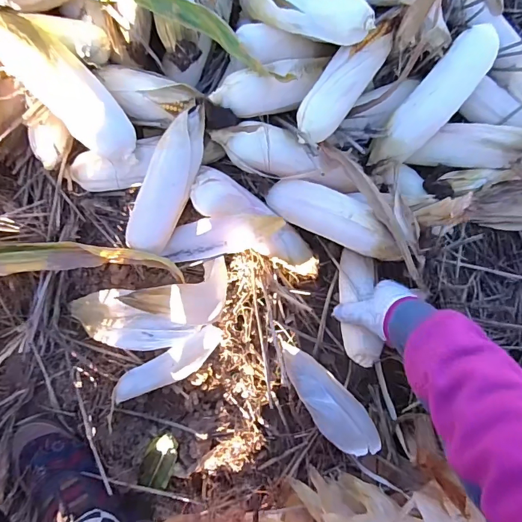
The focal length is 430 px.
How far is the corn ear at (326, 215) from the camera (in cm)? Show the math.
Endpoints: (265, 197), (402, 258)
True span ≈ 20.1 cm
Span in pixels = √((402 − 265)² + (258 − 197)²) = 150 px
Distance from the camera = focal length × true span ÷ span in pixels = 430 × 20.1 ÷ 150 = 57.6 cm
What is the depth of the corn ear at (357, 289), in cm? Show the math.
Endpoints: (352, 251), (365, 367)
True span ≈ 15.9 cm
Span in pixels = √((365 − 352)² + (367 − 251)²) = 117 px
Distance from the camera = focal length × true span ÷ span in pixels = 430 × 15.9 ÷ 117 = 58.4 cm
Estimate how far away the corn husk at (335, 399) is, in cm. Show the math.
Endpoints: (281, 345), (381, 448)
True span ≈ 20.2 cm
Span in pixels = √((381 − 281)² + (448 − 345)²) = 144 px
Distance from the camera = focal length × true span ÷ span in pixels = 430 × 20.2 ÷ 144 = 60.3 cm
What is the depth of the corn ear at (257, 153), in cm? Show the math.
Endpoints: (209, 135), (319, 163)
True span ≈ 15.3 cm
Span in pixels = √((319 − 209)² + (163 − 135)²) = 114 px
Distance from the camera = focal length × true span ÷ span in pixels = 430 × 15.3 ÷ 114 = 57.7 cm
